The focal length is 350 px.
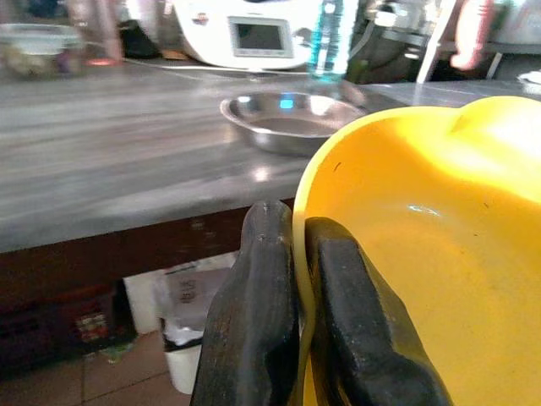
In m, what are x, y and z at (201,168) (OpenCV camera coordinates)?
(-0.064, -0.030, 0.311)

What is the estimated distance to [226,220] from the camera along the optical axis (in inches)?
11.62

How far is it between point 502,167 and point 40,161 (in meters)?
0.342

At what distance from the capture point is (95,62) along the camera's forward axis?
0.645 metres

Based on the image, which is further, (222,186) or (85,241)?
(222,186)

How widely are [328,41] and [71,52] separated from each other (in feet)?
1.419

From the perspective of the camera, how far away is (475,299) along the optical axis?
0.446 feet

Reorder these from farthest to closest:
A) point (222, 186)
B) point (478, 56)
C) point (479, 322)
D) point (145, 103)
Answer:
point (478, 56)
point (145, 103)
point (222, 186)
point (479, 322)

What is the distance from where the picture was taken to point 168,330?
710mm

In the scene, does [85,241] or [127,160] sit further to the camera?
[127,160]

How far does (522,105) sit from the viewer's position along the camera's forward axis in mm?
121

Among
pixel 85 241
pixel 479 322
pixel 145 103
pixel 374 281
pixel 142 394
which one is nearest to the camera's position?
pixel 374 281

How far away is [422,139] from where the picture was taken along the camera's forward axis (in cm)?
12.8

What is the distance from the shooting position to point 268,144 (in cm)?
33.2

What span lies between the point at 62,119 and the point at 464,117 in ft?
1.369

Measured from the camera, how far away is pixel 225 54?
2.066 feet

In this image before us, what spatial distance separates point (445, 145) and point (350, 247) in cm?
8.5

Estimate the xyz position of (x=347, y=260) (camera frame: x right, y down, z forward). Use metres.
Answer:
(0.015, 0.012, 0.070)

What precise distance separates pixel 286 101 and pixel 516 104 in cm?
32.2

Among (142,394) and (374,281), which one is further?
(142,394)

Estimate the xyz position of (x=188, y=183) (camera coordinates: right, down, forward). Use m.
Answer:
(-0.070, -0.016, 0.289)

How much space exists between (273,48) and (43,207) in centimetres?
53.6

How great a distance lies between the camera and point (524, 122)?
0.404ft
